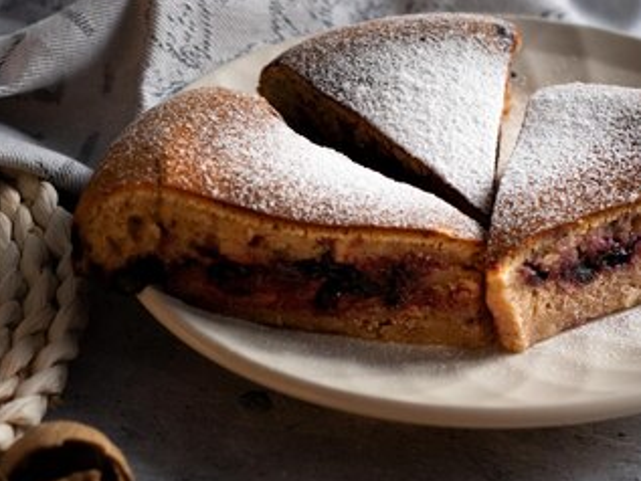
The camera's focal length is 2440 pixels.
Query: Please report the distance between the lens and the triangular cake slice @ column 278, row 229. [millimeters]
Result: 633 mm
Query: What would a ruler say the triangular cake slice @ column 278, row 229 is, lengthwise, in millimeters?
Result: 107 mm
